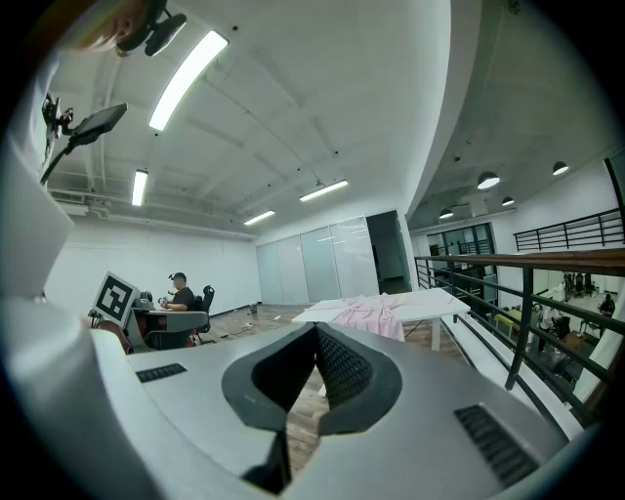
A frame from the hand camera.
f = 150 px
Does the surface at column 234, row 226 or the surface at column 387, row 309 sit farther from the camera?
surface at column 234, row 226
For this image, determine the depth of the surface at column 317, row 231. [feet] Just the number.
14.7
Please tell me the depth of the pink garment @ column 373, row 315 as seen from the camera. [feet] Just the number.
2.7
nearer the camera? the surface at column 343, row 231 or the surface at column 287, row 239
surface at column 343, row 231
